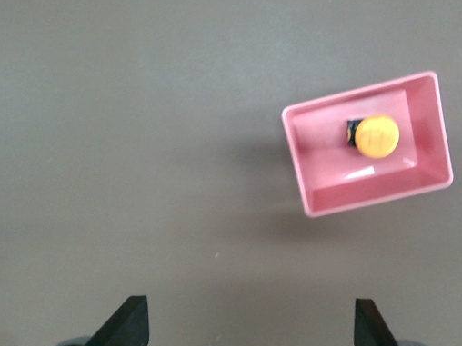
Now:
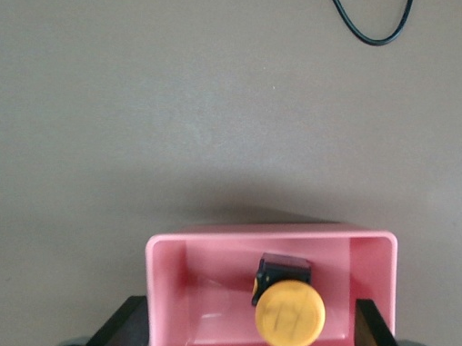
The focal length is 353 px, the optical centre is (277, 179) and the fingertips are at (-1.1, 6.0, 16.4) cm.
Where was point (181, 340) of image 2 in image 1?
[309, 185]
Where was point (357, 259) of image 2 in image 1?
[413, 107]
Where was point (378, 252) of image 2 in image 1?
[426, 92]
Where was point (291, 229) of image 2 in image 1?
[363, 87]
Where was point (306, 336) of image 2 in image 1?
[389, 145]
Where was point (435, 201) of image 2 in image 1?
out of view
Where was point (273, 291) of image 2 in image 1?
[363, 123]
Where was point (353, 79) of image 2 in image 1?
out of view
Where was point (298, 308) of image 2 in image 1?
[381, 128]
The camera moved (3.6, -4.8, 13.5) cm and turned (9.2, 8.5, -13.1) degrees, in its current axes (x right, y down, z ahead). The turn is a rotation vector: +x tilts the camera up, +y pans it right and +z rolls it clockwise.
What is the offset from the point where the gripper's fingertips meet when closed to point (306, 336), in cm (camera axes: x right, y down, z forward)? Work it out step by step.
In image 1: (389, 145)
Lens distortion: small
Without the rotation = (389, 145) rotated by (-9.2, -8.5, 13.1) degrees = (332, 221)
Disparity in y = 221 − 336 = -115 px
Pixels from centre = 221 − 179 = 42 px
Depth = (focal length × move down − pixels from centre × move ahead) / disparity = (353 × (-4.8) − 42 × 13.5) / (-115) = (-1694.4 − 567) / (-115) = -2261.4 / (-115) = 19.7 cm
Right of the camera = (x − centre x) × depth / focal length = (306 − 277) × 19.7 / 353 = 1.6 cm
Down from the camera = (y − centre y) × depth / focal length = (336 − 179) × 19.7 / 353 = 8.8 cm
Offset = (right, down, depth) − fingertips = (1.6, 8.8, 19.7) − (-1.1, 6.0, 16.4) = (2.7, 2.8, 3.3) cm
Would closing now pinch that exact spot? no
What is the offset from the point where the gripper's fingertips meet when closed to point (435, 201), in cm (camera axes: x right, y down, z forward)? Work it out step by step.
In image 1: out of view, so can't triangulate
Estimated depth ≈ 28.1 cm
Right of the camera = (x − centre x) × depth / focal length = (435 − 277) × 28.1 / 353 = 12.6 cm
Down from the camera = (y − centre y) × depth / focal length = (201 − 179) × 28.1 / 353 = 1.8 cm
Offset = (right, down, depth) − fingertips = (12.6, 1.8, 28.1) − (-1.1, 6.0, 16.4) = (13.7, -4.2, 11.7) cm
Would closing now pinch that exact spot? no
